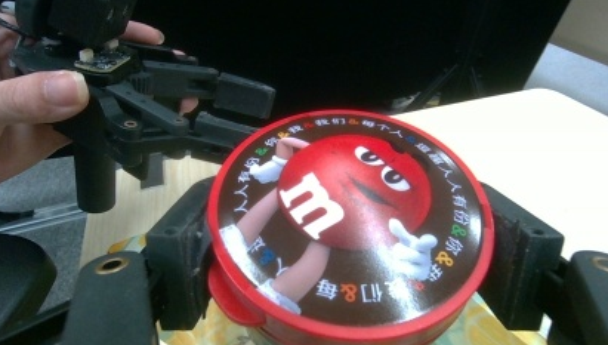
### How far is the red lid at 348,221 from where the picture was taken (inches)? Not visible? Then just say "n/a".
2.9

### Tell me the distance between the camera and the spot at 448,71. Answer in inches.
52.2

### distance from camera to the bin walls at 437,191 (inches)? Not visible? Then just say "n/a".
n/a

### Distance of the spot at 431,302 from the lens (inches)?
2.5

